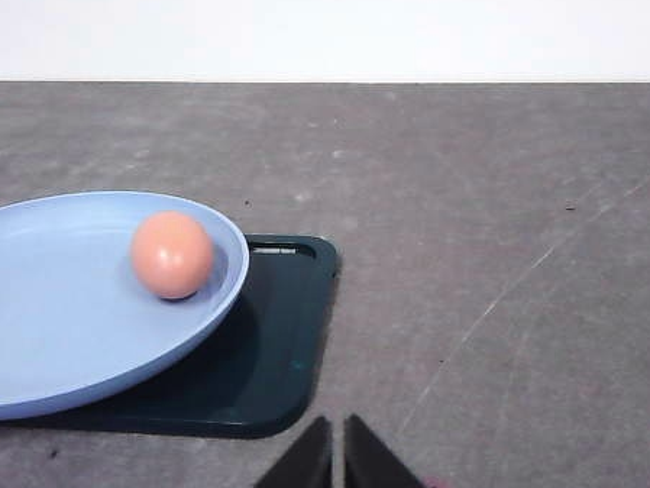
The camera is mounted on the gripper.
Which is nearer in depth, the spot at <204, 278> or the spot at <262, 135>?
spot at <204, 278>
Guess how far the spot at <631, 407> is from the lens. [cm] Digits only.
28.8
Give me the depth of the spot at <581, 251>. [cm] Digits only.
40.5
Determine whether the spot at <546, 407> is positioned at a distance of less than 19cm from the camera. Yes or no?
no
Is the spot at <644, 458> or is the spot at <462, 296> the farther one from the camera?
spot at <462, 296>
